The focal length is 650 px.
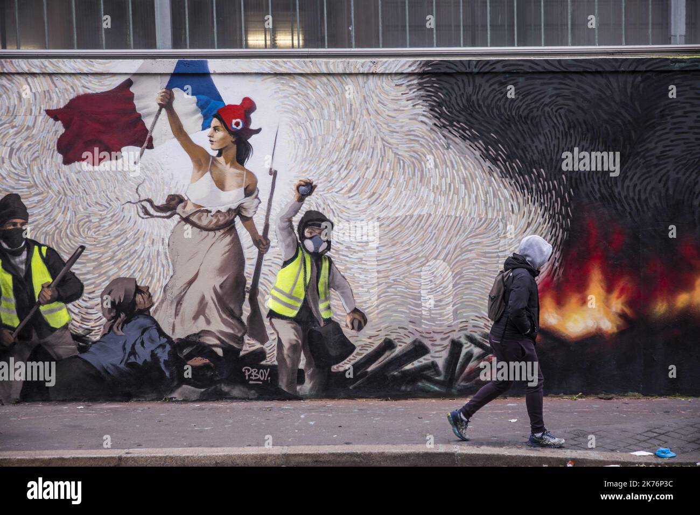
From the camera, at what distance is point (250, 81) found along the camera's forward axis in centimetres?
742

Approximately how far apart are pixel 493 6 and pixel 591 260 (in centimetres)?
318

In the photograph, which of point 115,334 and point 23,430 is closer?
point 23,430

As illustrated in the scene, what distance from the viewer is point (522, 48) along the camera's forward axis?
24.6 ft

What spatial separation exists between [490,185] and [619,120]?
1650mm

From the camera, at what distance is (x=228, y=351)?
24.4 ft

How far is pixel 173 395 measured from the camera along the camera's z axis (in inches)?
293

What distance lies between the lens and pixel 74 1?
300 inches

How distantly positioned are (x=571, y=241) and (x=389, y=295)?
217 centimetres

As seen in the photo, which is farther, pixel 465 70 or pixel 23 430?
pixel 465 70

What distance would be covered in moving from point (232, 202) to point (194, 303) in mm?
1228

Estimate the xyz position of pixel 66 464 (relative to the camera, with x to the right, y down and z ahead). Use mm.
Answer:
(-2348, 1717, 5395)

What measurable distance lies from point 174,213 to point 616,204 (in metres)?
5.04

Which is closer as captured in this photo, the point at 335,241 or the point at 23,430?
the point at 23,430

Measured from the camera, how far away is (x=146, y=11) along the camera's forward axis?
25.0 ft

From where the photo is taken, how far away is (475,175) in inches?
293

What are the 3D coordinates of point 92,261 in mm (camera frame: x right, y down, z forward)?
(-2926, 49, 7414)

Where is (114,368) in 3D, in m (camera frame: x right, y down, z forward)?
(-2.68, 1.27, 7.42)

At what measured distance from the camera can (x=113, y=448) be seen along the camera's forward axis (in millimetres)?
5684

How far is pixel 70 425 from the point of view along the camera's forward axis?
645 centimetres

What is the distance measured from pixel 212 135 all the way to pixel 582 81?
4.26 m
